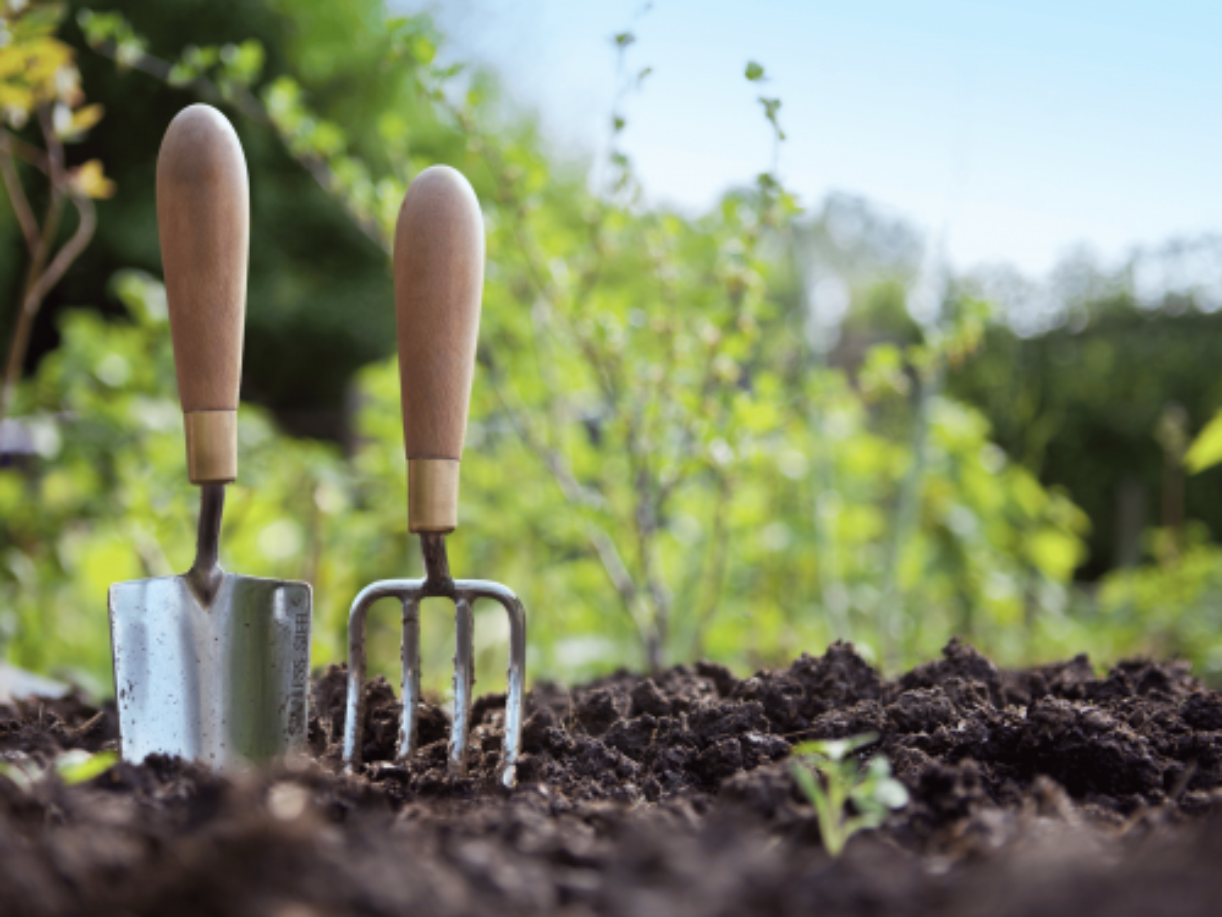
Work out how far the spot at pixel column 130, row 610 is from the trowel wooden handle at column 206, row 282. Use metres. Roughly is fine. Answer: Approx. 0.14 m.
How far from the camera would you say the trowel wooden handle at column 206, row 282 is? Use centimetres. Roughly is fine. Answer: Approx. 51 cm.
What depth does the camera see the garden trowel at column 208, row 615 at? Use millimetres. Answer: Approx. 531 mm.
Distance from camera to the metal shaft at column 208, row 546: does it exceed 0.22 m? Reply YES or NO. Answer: YES.
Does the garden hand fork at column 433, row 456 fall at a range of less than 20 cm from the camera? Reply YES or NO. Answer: NO.
